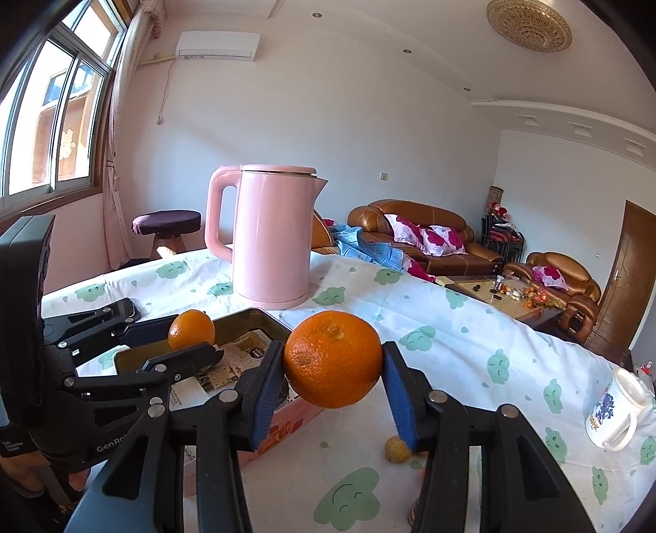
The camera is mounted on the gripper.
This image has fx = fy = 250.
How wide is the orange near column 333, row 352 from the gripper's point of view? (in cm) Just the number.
4
